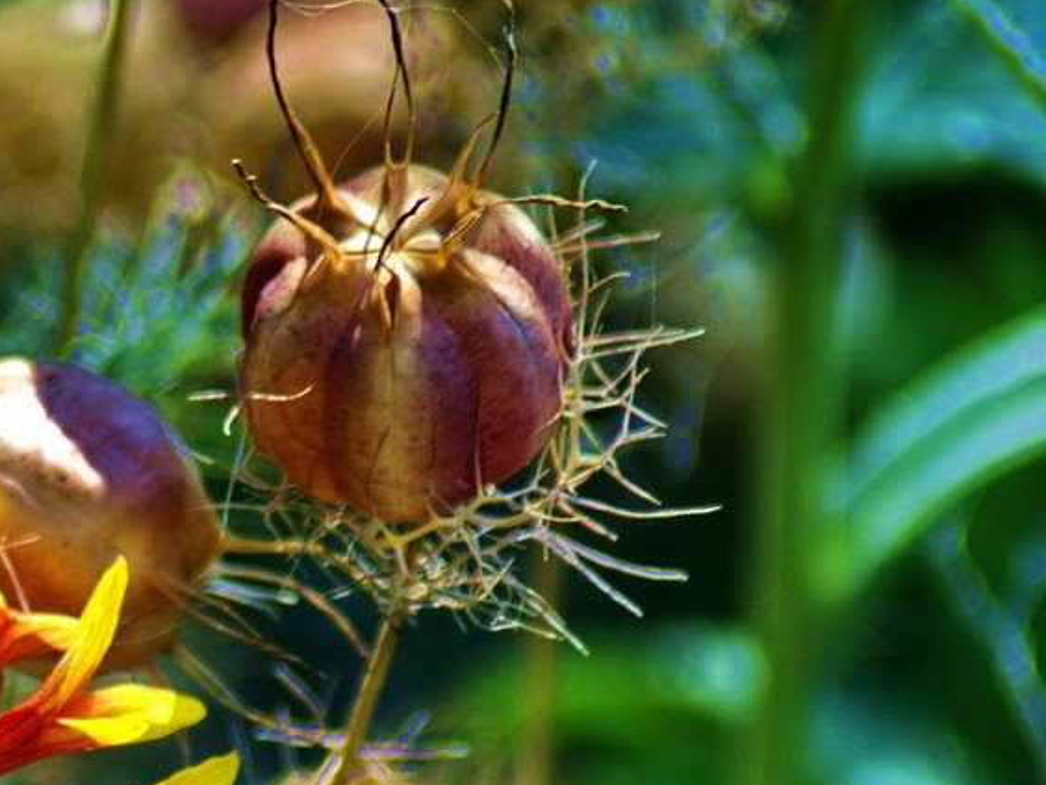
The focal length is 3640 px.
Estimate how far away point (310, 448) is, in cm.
27.0
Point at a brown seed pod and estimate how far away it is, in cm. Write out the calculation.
Location: (401, 338)
Edge pixels: (397, 34), (401, 520)
Span in pixels = sqrt((401 - 397)^2 + (520 - 34)^2) = 486 px
True span ≈ 3.6 cm
Distance from the camera = focal length * true span / span in pixels = 3640 * 3.6 / 486 = 27.0 cm
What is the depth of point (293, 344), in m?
0.267
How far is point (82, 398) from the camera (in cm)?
28.1
